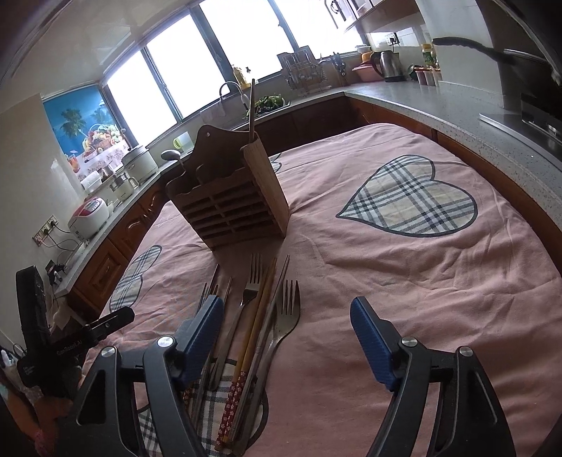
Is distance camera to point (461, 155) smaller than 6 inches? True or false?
False
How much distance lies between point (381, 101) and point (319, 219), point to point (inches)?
Around 23.2 inches
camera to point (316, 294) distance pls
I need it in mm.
Around 216 millimetres
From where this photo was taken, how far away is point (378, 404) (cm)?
Around 11.5 centimetres
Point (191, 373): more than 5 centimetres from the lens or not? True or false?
True
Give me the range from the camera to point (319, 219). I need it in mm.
Around 306 millimetres
